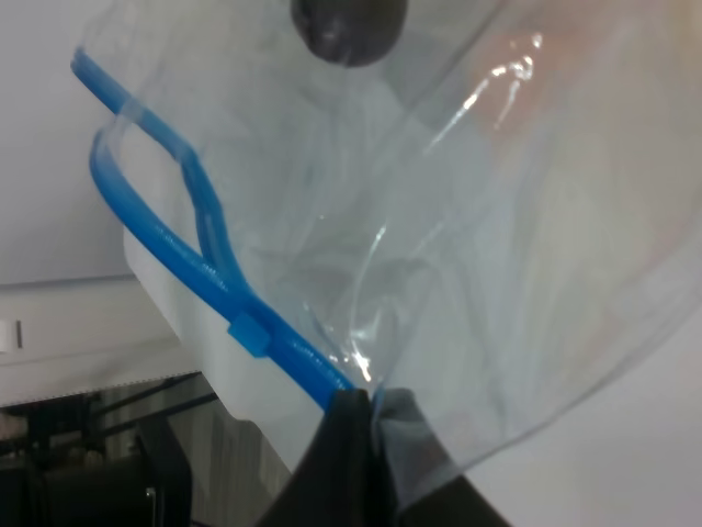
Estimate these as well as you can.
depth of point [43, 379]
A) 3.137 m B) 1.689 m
B
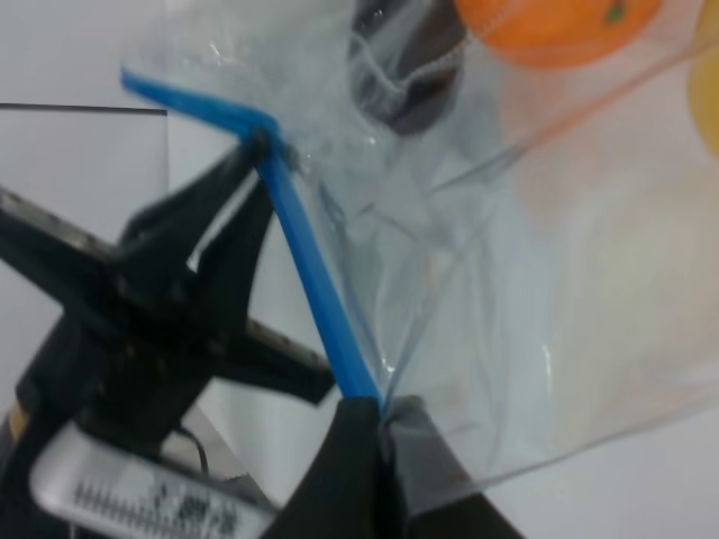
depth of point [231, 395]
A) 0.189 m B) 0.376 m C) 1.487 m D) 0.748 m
D
